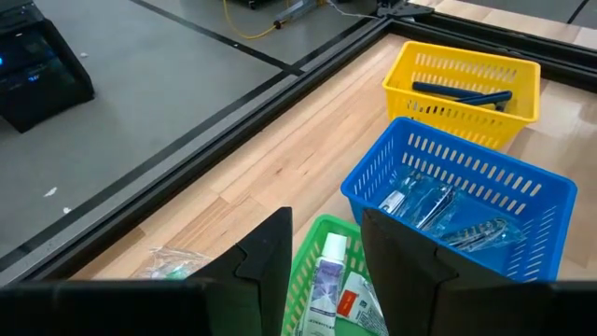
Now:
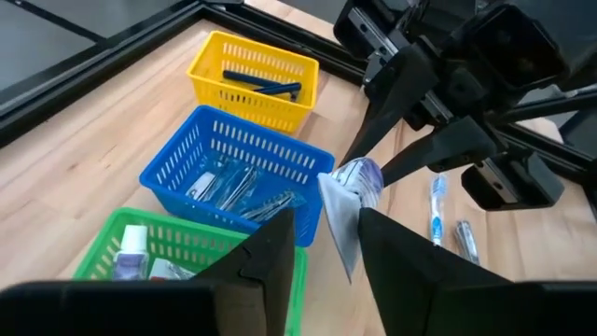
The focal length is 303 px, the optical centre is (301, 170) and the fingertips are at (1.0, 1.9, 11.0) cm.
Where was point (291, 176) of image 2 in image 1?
[500, 203]
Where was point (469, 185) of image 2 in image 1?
out of view
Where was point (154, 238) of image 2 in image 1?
[349, 250]
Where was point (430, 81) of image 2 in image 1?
out of view
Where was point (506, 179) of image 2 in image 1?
out of view
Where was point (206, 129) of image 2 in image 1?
[400, 142]
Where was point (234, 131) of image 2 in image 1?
[433, 145]
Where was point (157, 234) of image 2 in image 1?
[353, 247]
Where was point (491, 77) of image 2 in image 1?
out of view
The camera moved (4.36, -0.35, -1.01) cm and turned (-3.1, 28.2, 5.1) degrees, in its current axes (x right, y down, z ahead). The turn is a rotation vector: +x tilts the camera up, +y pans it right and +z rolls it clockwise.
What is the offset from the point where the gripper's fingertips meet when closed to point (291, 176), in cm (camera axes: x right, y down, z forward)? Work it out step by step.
In image 1: (500, 203)
Lens distortion: small
With the camera's turn undone = (500, 203) rotated by (3.1, -28.2, -5.1) degrees = (329, 173)
Parallax in x = 329 - 291 = 38 px
Pixels from centre = 329 - 301 = 28 px
Depth = (focal length * move right - pixels from centre * move ahead) / parallax = (303 * 4.36 - 28 * (-1.01)) / 38 = (1321.08 - (-28.28)) / 38 = 1349.36 / 38 = 35.5 cm
Right of the camera = (x - centre x) * depth / focal length = (291 - 301) * 35.5 / 303 = -1.2 cm
Down from the camera = (y - centre y) * depth / focal length = (176 - 170) * 35.5 / 303 = 0.7 cm
From the fingertips = (right, down, depth) - fingertips = (-1.2, 0.7, 35.5) - (1.0, 1.9, 11.0) = (-2.2, -1.2, 24.5) cm
Would closing now pinch that exact spot? no
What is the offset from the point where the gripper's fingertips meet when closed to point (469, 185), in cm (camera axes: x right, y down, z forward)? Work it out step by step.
In image 1: out of view, so can't triangulate
Depth by eye ≈ 22.9 cm
Right of the camera ≈ 12.9 cm
Down from the camera ≈ 1.1 cm
From the fingertips = (right, down, depth) - fingertips = (12.9, 1.1, 22.9) - (1.0, 1.9, 11.0) = (11.9, -0.8, 11.9) cm
Would closing now pinch that exact spot? no
